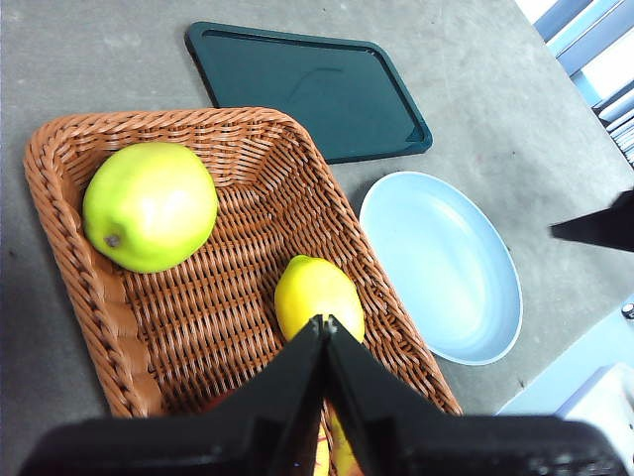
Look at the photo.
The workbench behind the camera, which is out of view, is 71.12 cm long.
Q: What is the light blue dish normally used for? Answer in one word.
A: Serving
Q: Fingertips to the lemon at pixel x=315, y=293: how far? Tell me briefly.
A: Approximately 171 millimeters.
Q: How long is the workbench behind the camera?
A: 71.12 cm
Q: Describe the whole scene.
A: A brown woven basket holding a large yellow-green fruit, a smaller yellow fruit and a few partly hidden items sits on a grey surface. A dark green tray and a light blue oval plate lie beside it. Black gripper fingers reach in from the bottom of the photo, over the basket.
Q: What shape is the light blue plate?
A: The light blue plate is oval.
